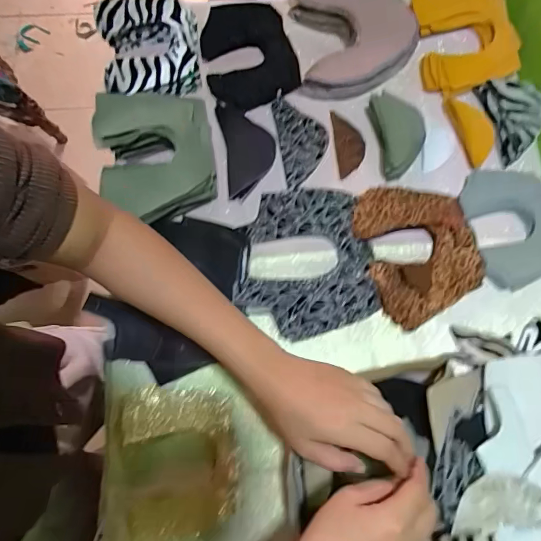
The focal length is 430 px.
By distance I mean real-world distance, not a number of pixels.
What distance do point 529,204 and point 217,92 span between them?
1.505 ft

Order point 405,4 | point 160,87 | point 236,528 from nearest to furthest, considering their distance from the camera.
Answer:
1. point 236,528
2. point 160,87
3. point 405,4

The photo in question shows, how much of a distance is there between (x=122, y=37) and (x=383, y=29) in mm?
390

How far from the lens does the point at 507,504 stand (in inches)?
16.25

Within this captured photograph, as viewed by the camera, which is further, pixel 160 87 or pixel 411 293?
pixel 160 87

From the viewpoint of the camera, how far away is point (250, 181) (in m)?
0.584

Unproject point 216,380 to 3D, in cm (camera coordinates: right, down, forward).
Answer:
(-6.6, 13.3, 52.6)

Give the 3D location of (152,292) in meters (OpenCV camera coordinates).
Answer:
(-0.102, 0.019, 0.377)

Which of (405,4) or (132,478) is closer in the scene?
(132,478)

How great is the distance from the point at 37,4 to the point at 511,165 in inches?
70.54

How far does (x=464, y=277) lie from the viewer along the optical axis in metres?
0.536

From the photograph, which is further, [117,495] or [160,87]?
[160,87]

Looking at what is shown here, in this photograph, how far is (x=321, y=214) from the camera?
57.5 cm

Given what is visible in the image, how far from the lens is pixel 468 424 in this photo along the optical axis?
0.445 m

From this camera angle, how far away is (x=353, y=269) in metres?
0.550

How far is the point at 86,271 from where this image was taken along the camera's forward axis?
1.224ft

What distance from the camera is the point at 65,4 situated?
1570 millimetres

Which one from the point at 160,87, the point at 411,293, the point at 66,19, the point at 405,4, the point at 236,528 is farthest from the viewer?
the point at 66,19

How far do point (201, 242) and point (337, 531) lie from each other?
1.177 ft

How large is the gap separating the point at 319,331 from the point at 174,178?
0.868 feet

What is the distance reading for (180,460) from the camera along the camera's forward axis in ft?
1.630

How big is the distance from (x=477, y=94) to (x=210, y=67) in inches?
15.57

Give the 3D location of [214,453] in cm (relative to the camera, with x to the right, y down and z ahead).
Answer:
(-6.4, 20.8, 49.3)
